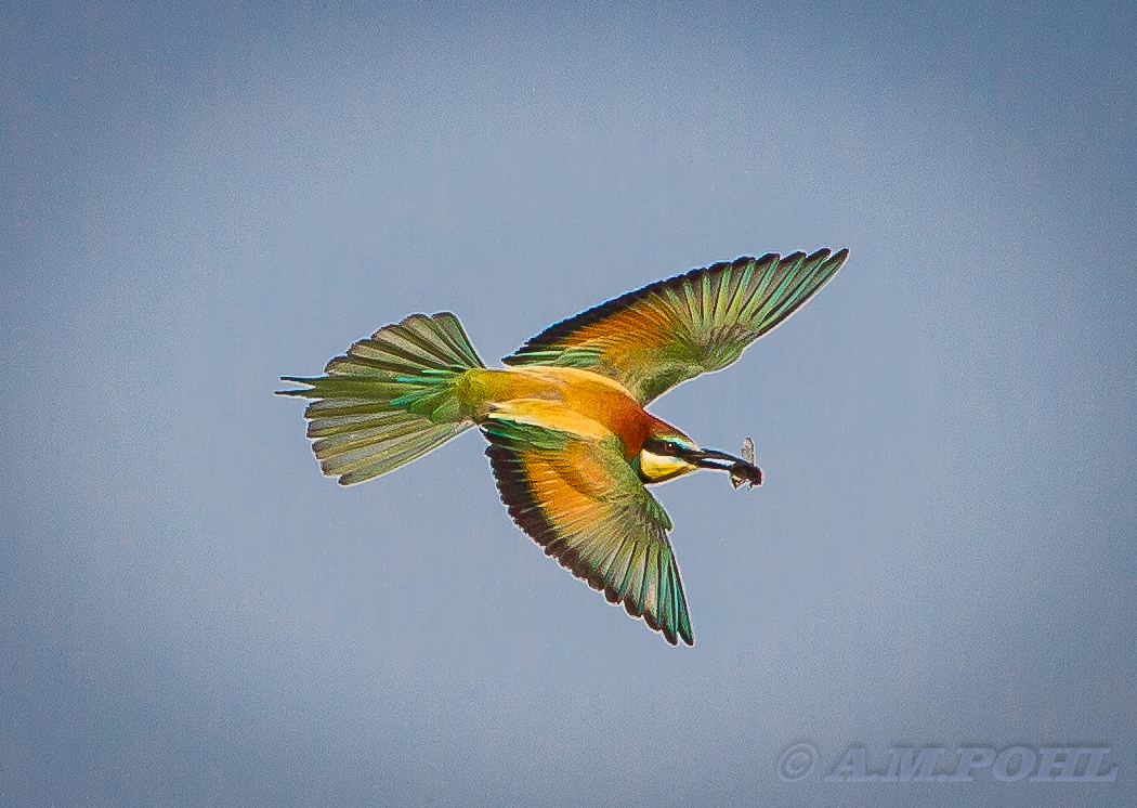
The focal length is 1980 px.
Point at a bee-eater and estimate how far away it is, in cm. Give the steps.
Pixel: (567, 413)
Endpoints: (313, 450), (832, 276)
Span in the image = sqrt((832 - 313)^2 + (450 - 276)^2) = 547 px
Actual span ≈ 29.0 cm
Distance = focal length * actual span / span in the image = 1980 * 29.0 / 547 = 105.0 cm
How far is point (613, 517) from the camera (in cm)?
103.3
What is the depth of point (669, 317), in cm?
105.8
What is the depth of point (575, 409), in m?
1.022
